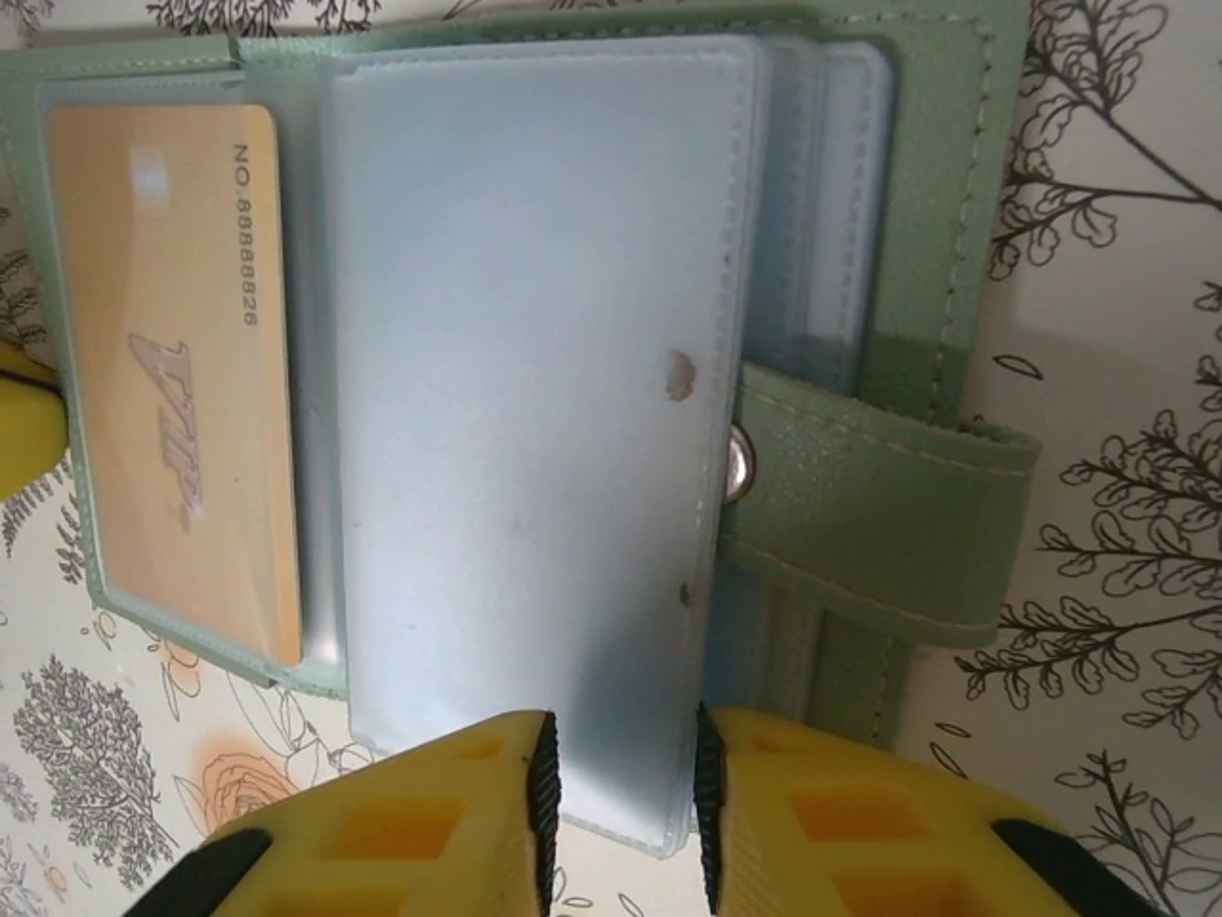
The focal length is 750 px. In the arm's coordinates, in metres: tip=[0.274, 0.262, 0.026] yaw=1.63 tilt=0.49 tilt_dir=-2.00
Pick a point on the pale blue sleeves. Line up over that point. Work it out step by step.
Pale blue sleeves: pixel (518, 383)
Going straight down, the gripper lands at: (627, 740)
Error right in the picture ≈ -0.012 m
Error up in the picture ≈ 0.045 m
Picture right, in the arm's axes = (cos(yaw), sin(yaw)) = (cos(1.63), sin(1.63)) = (-0.059, 0.998)
Picture up, in the arm's axes = (-sin(yaw), cos(yaw)) = (-0.998, -0.059)
Move = error right × picture right + error up × picture up = -0.012 × (-0.059, 0.998) + 0.045 × (-0.998, -0.059) = (-0.044, -0.015) m
New position = tip + move = (0.274, 0.262) + (-0.044, -0.015) = (0.230, 0.247) m
Distance to move = √((-0.044)² + (-0.015)²) = 0.046 m
Already lined up (within 0.02 m)? 0.046 ≥ 0.02, so no
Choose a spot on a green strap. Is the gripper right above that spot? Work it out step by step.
Green strap: pixel (879, 505)
Going straight down, the gripper lands at: (627, 740)
Error right in the picture ≈ 0.028 m
Error up in the picture ≈ 0.033 m
Picture right, in the arm's axes = (cos(yaw), sin(yaw)) = (cos(1.63), sin(1.63)) = (-0.059, 0.998)
Picture up, in the arm's axes = (-sin(yaw), cos(yaw)) = (-0.998, -0.059)
Move = error right × picture right + error up × picture up = 0.028 × (-0.059, 0.998) + 0.033 × (-0.998, -0.059) = (-0.035, 0.026) m
New position = tip + move = (0.274, 0.262) + (-0.035, 0.026) = (0.239, 0.288) m
Distance to move = √((-0.035)² + 0.026²) = 0.044 m
Lined up (within 0.02 m)? 0.044 ≥ 0.02, so no
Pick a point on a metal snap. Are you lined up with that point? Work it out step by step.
Metal snap: pixel (739, 453)
Going straight down, the gripper lands at: (627, 740)
Error right in the picture ≈ 0.013 m
Error up in the picture ≈ 0.038 m
Picture right, in the arm's axes = (cos(yaw), sin(yaw)) = (cos(1.63), sin(1.63)) = (-0.059, 0.998)
Picture up, in the arm's axes = (-sin(yaw), cos(yaw)) = (-0.998, -0.059)
Move = error right × picture right + error up × picture up = 0.013 × (-0.059, 0.998) + 0.038 × (-0.998, -0.059) = (-0.039, 0.011) m
New position = tip + move = (0.274, 0.262) + (-0.039, 0.011) = (0.235, 0.273) m
Distance to move = √((-0.039)² + 0.011²) = 0.041 m
Lined up (within 0.02 m)? 0.041 ≥ 0.02, so no
